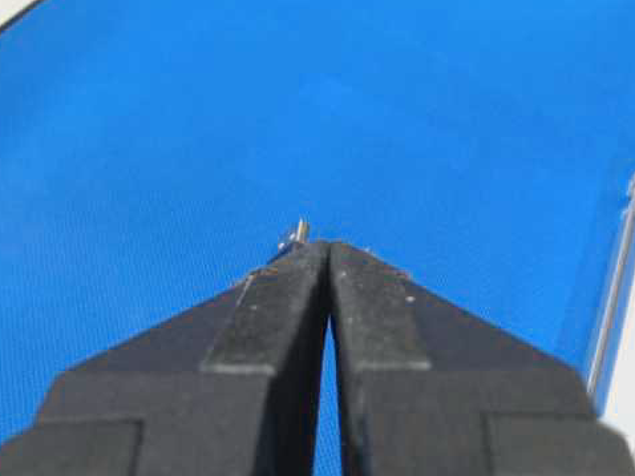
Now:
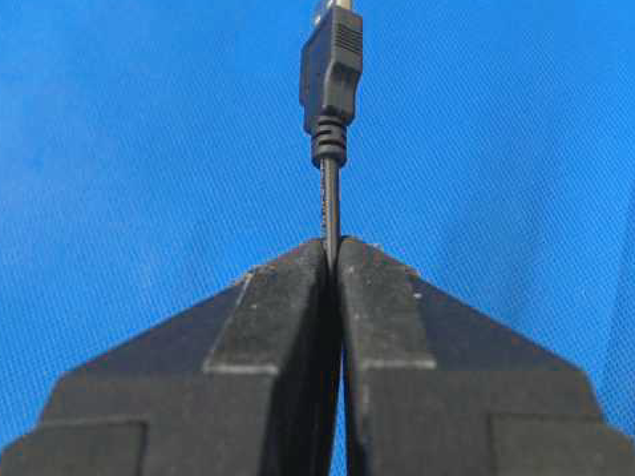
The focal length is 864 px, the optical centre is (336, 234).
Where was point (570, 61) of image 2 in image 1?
[520, 226]
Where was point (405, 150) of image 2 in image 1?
hidden
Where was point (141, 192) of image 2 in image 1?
[143, 253]
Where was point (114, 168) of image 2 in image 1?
[123, 229]
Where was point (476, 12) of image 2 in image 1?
[448, 172]
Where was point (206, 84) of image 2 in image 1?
[215, 180]
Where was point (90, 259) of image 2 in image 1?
[88, 299]
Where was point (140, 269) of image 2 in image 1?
[130, 315]
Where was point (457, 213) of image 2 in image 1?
hidden
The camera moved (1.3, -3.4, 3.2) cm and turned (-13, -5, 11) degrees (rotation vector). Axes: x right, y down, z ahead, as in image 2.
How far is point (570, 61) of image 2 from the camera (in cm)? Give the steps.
Same point in image 1: (520, 226)
Lens distortion: small
Corrected for the turn = (520, 226) rotated by (13, 5, -11) degrees = (583, -20)
Parallax in y = -20 - 61 = -81 px
Pixels from centre = -20 - 234 = -254 px
Depth = (focal length × move down - pixels from centre × move ahead) / parallax = (864 × (-3.4) - (-254) × 3.2) / (-81) = (-2937.6 - (-812.8)) / (-81) = -2124.8 / (-81) = 26.2 cm
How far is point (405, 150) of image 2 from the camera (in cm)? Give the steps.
Same point in image 1: hidden, so can't triangulate
Estimated depth ≈ 24.6 cm
